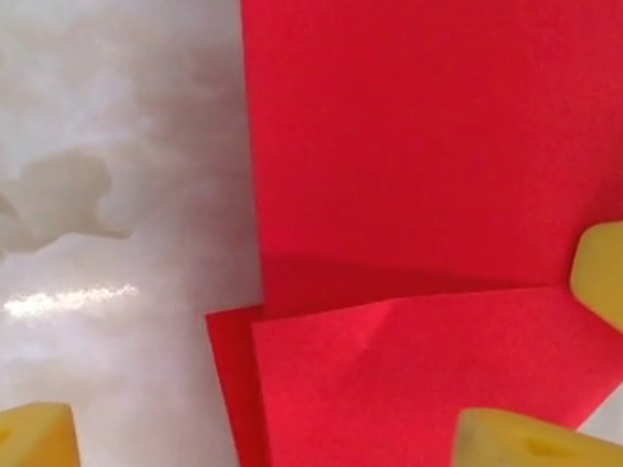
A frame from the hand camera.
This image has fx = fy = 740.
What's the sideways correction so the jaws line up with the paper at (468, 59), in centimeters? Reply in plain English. The left/right displacement of the paper at (468, 59) relative to the tool tip is 4.5cm right.
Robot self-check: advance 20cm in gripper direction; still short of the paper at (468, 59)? no
